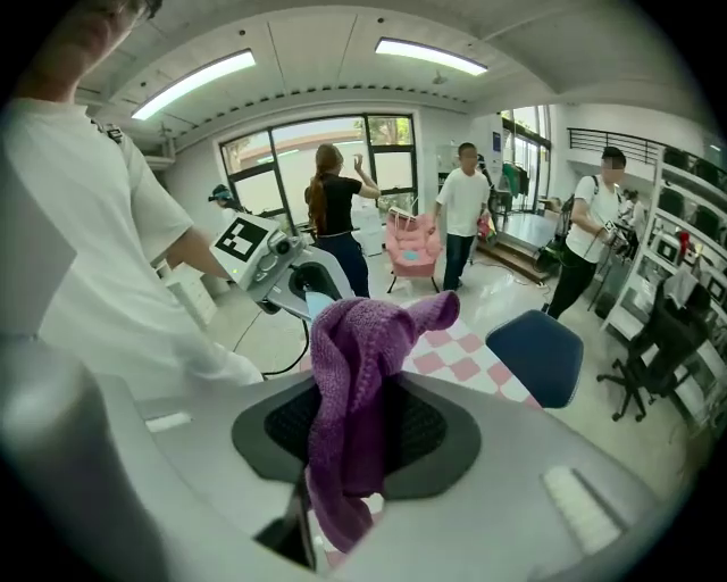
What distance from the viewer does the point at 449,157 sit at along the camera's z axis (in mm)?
2381

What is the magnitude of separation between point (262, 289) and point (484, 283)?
8.549ft

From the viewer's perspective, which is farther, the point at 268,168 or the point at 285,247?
the point at 268,168

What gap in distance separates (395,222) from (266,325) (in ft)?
7.006

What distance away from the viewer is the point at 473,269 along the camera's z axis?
234.3 cm

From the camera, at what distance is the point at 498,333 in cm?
60.4

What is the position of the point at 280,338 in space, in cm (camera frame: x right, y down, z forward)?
(-89.8, 58.6, 181.7)

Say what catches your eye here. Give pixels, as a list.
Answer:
- purple cloth (352, 387)

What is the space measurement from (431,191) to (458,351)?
130.29 inches

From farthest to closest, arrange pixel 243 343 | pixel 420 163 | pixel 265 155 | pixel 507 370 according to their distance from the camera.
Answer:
pixel 420 163 > pixel 265 155 > pixel 243 343 > pixel 507 370

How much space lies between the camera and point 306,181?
113.49 inches

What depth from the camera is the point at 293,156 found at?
2.606m

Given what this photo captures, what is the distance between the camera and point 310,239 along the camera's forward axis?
8.593 ft

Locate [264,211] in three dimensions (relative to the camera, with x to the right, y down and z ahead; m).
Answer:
(-1.821, -1.440, 2.915)

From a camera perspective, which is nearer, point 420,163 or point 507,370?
point 507,370

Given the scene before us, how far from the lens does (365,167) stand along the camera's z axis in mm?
2992

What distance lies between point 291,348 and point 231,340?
92.6 centimetres

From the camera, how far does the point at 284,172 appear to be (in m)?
2.702
